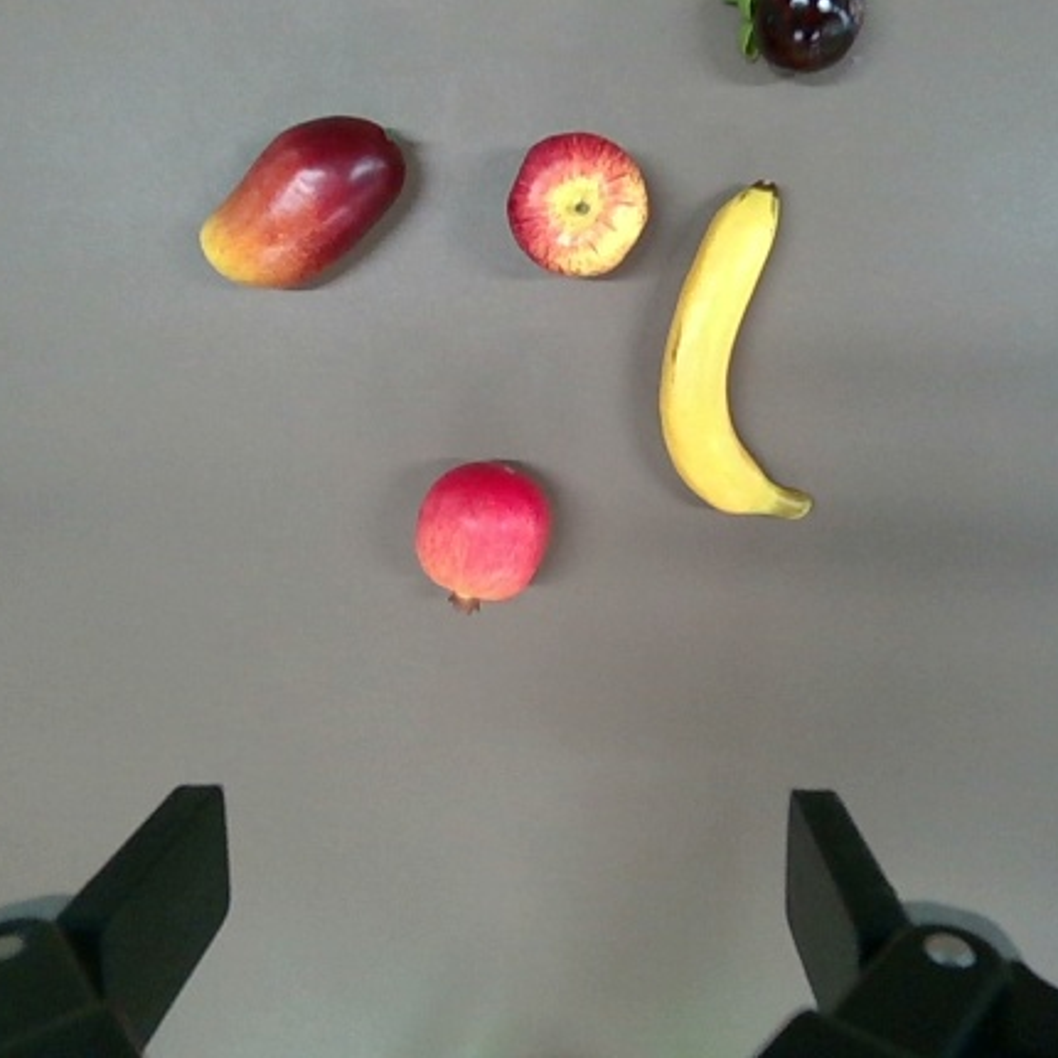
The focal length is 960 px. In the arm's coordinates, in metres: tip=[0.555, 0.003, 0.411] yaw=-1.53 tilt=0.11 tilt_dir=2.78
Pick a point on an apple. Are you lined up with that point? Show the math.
Apple: at (581, 205)
Where the gripper would land: (579, 448)
Gap right in the image ≈ 0.007 m
Gap up in the image ≈ 0.136 m
Image right, in the arm's axes = (cos(yaw), sin(yaw)) = (cos(-1.53), sin(-1.53)) = (0.041, -0.999)
Image up, in the arm's axes = (-sin(yaw), cos(yaw)) = (0.999, 0.041)
Move = gap right · image right + gap up · image up = 0.007 · (0.041, -0.999) + 0.136 · (0.999, 0.041) = (0.136, -0.001) m
Target = tip + move = (0.555, 0.003) + (0.136, -0.001) = (0.691, 0.002) m
Length of the move = √(0.136² + (-0.001)²) = 0.136 m
Lined up (within 0.02 m)? 0.136 ≥ 0.02, so no
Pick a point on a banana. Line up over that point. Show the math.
Banana: at (719, 357)
Where the gripper would land: (579, 448)
Gap right in the image ≈ 0.079 m
Gap up in the image ≈ 0.056 m
Image right, in the arm's axes = (cos(yaw), sin(yaw)) = (cos(-1.53), sin(-1.53)) = (0.041, -0.999)
Image up, in the arm's axes = (-sin(yaw), cos(yaw)) = (0.999, 0.041)
Move = gap right · image right + gap up · image up = 0.079 · (0.041, -0.999) + 0.056 · (0.999, 0.041) = (0.059, -0.077) m
Target = tip + move = (0.555, 0.003) + (0.059, -0.077) = (0.614, -0.074) m
Length of the move = √(0.059² + (-0.077)²) = 0.097 m
Lined up to begin with (within 0.02 m)? 0.097 ≥ 0.02, so no
